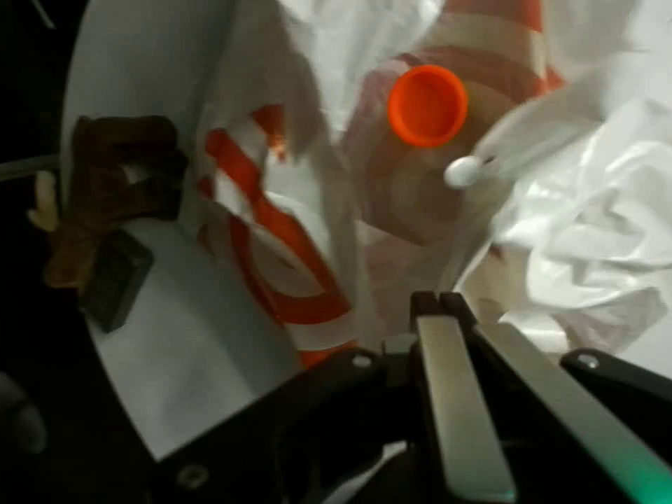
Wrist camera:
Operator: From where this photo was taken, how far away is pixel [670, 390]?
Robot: Looks like 10.9 cm.
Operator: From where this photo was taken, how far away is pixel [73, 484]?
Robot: Looks like 243.2 cm.
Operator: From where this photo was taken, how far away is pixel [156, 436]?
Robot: Looks like 70.4 cm.
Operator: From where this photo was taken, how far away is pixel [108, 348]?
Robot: Looks like 68.5 cm.
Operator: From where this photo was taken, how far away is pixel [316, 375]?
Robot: Looks like 11.2 cm.
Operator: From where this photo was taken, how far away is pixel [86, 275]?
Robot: Looks like 60.6 cm.
